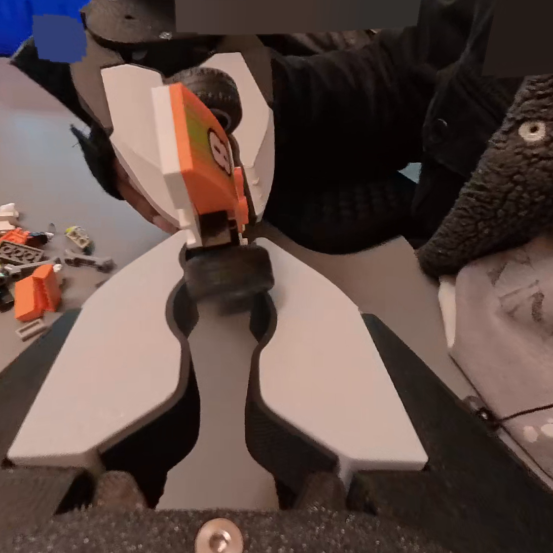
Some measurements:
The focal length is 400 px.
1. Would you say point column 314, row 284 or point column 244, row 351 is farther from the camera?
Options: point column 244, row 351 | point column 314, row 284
point column 244, row 351
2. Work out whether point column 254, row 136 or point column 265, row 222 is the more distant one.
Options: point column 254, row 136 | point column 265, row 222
point column 265, row 222
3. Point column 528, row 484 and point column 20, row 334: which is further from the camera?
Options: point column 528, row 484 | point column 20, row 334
point column 20, row 334
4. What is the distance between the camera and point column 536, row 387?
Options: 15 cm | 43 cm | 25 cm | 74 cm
25 cm
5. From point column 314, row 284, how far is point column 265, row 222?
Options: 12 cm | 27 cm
27 cm
